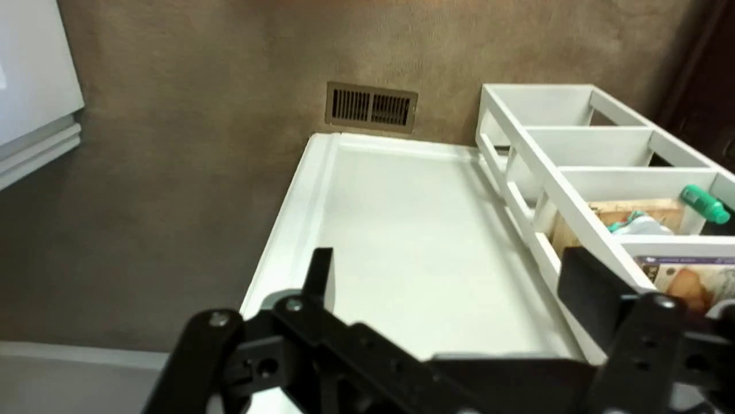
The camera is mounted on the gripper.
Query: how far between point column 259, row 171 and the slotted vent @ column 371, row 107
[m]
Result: 0.448 meters
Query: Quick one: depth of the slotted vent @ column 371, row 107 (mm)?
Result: 1347 millimeters
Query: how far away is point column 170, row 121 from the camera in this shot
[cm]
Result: 138.1 centimeters
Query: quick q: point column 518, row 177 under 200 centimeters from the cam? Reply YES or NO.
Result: YES
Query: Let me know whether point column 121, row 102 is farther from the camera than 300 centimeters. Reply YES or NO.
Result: NO
